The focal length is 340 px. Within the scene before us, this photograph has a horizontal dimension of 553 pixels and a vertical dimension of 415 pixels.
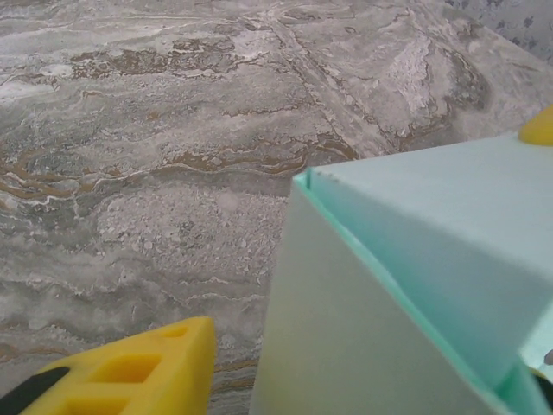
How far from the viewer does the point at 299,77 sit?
272 millimetres

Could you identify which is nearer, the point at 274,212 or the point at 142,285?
the point at 142,285

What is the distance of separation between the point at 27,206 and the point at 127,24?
0.166 metres

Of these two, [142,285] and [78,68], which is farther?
[78,68]

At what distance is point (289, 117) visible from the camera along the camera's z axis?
9.48 inches

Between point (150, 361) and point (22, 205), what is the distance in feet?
0.421

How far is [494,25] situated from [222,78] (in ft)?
1.606

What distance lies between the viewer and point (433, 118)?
0.959 ft

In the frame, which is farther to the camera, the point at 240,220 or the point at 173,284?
the point at 240,220

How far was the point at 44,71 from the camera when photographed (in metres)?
0.203

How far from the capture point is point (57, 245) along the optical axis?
14.9cm

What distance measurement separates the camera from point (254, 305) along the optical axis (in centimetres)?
15.8

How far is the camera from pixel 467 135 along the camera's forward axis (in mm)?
293

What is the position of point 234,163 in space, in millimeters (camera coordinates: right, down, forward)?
(-28, -26, 203)

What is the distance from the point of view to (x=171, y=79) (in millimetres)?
229

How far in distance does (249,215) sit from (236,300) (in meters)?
0.048

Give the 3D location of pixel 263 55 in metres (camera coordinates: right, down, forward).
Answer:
(-0.014, -0.124, 0.275)
